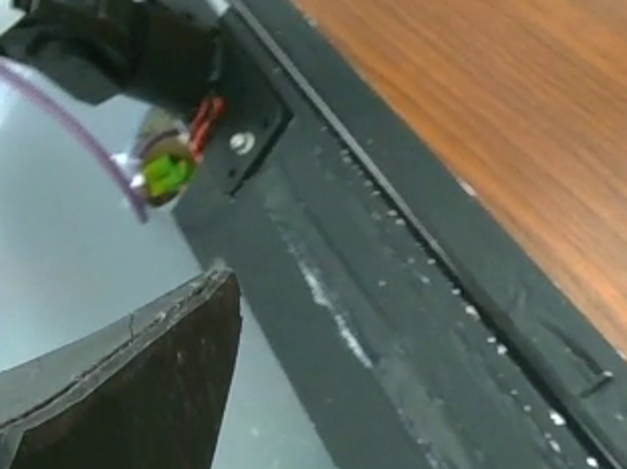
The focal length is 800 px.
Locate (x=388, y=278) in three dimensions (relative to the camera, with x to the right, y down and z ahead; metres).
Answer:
(0.039, 0.023, 0.411)

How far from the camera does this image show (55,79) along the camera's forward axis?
488 millimetres

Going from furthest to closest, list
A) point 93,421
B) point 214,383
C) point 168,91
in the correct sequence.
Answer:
point 168,91 > point 214,383 > point 93,421

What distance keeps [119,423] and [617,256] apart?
265mm

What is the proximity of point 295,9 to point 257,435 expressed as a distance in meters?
0.267

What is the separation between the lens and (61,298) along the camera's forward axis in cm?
65.7

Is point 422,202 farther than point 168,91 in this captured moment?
No

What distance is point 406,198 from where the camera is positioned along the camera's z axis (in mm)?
416

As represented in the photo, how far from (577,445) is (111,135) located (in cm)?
46.3

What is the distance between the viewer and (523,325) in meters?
0.350

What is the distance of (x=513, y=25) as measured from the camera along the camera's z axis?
0.384 metres

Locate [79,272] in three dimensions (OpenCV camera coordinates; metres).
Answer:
(-0.175, 0.028, 0.646)

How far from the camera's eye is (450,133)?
1.319 ft

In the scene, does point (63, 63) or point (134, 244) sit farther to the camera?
point (134, 244)

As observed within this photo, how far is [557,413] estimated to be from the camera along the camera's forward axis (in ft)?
1.076

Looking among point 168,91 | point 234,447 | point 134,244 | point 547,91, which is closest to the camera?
point 547,91

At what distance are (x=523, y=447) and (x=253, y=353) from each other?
0.188m

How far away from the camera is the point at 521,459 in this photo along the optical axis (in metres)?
0.334

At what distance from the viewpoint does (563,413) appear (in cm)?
32.7

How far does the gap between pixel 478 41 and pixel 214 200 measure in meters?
0.213

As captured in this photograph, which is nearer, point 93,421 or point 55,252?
point 93,421

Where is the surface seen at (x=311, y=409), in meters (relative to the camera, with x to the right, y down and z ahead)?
(0.000, 0.092, 0.429)

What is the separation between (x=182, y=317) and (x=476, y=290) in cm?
26.6
